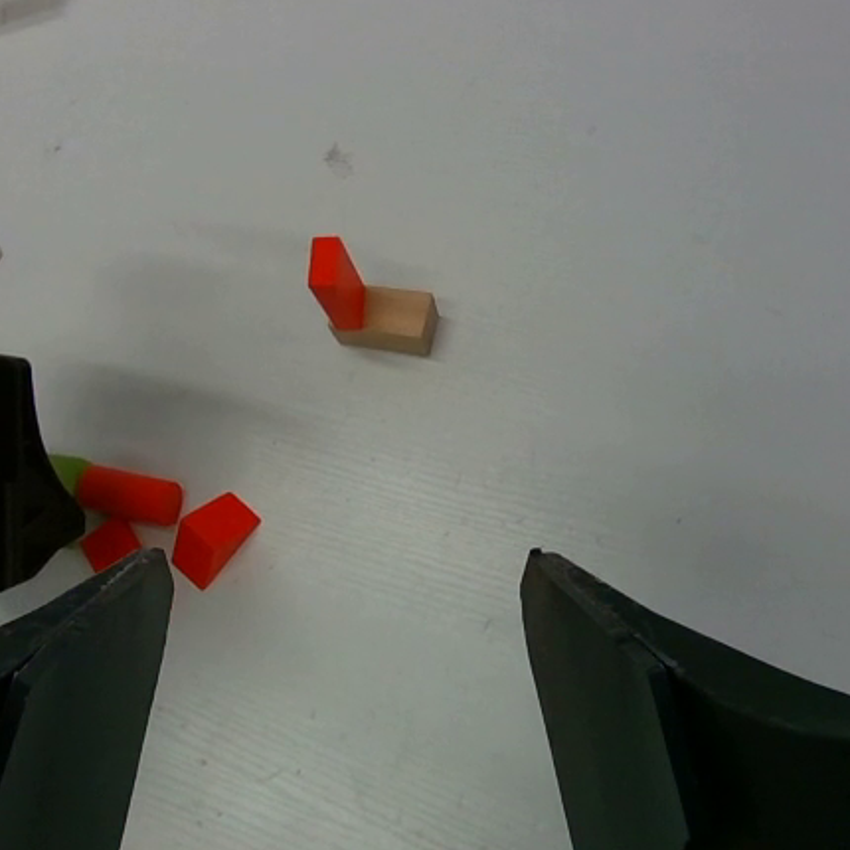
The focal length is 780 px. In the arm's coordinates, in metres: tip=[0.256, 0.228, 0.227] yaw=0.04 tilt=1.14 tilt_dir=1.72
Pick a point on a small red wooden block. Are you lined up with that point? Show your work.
Small red wooden block: pixel (337, 285)
Spot straight below the gripper: (469, 632)
Offset right in the picture ≈ -0.043 m
Offset up in the picture ≈ 0.148 m
Picture right, in the arm's axes = (cos(yaw), sin(yaw)) = (cos(0.04), sin(0.04)) = (0.999, 0.040)
Picture up, in the arm's axes = (-sin(yaw), cos(yaw)) = (-0.040, 0.999)
Move = offset right × picture right + offset up × picture up = -0.043 × (0.999, 0.040) + 0.148 × (-0.040, 0.999) = (-0.049, 0.146) m
Target = tip + move = (0.256, 0.228) + (-0.049, 0.146) = (0.207, 0.374) m
Distance to move = √((-0.049)² + 0.146²) = 0.154 m
Lined up (within 0.02 m)? 0.154 ≥ 0.02, so no
